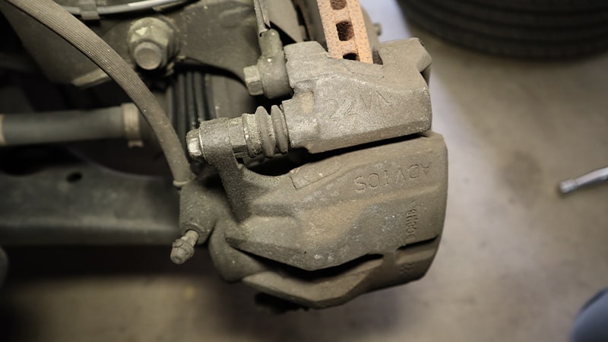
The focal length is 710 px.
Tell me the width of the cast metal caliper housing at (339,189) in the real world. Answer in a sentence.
The estimated width of the cast metal caliper housing at (339,189) is 13.9 cm.

